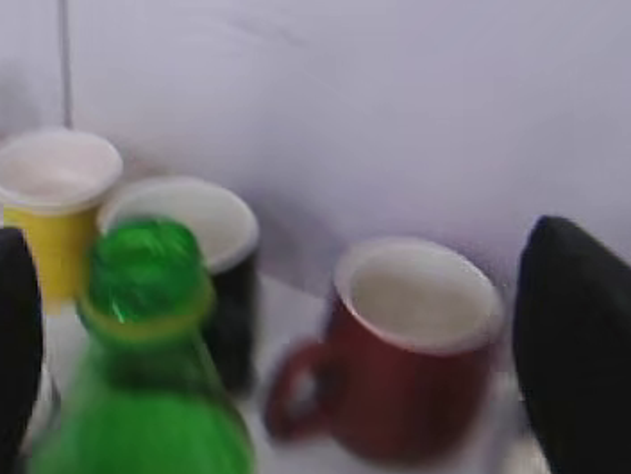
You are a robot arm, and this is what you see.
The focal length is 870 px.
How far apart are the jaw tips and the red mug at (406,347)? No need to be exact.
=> 28 cm
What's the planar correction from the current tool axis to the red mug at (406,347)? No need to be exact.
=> 6 cm to the right / 18 cm down
